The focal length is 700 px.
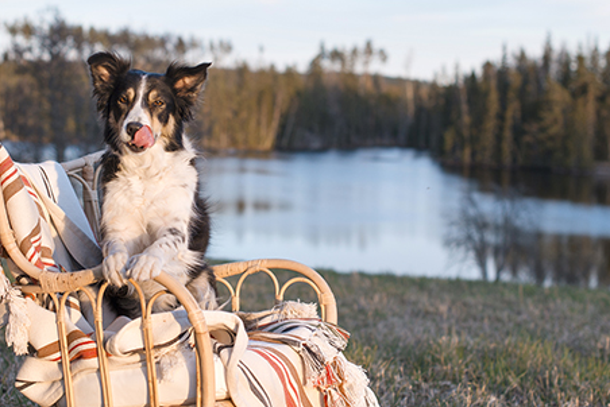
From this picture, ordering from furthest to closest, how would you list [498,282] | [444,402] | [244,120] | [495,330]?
[244,120] > [498,282] > [495,330] > [444,402]

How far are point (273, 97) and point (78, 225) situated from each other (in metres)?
68.6

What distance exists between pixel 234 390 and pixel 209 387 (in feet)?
0.36

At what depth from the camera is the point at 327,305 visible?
2.99m

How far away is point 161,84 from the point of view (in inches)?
112

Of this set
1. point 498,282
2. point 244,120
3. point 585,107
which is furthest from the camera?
point 244,120

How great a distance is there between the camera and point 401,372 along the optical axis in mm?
4262

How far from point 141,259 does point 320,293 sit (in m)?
1.07

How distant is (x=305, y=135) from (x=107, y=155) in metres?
72.7

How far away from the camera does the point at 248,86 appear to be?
222 ft

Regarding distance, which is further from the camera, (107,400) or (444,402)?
(444,402)

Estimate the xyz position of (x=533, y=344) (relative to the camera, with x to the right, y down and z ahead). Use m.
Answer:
(1.59, 0.99, 5.06)

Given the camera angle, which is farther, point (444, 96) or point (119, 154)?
point (444, 96)

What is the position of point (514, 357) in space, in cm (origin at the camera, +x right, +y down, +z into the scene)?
(135, 100, 467)

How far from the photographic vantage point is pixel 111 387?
7.23ft

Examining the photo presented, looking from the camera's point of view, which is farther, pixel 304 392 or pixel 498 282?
pixel 498 282

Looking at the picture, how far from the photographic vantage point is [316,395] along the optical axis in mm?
2571

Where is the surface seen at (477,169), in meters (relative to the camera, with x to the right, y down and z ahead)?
(12.64, -2.57, 52.89)

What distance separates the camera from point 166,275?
211 centimetres

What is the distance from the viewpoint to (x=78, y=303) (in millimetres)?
2401

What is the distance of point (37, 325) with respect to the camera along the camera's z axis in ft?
7.39

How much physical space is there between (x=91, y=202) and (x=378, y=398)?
1864 millimetres

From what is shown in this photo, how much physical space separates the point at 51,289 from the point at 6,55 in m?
20.5
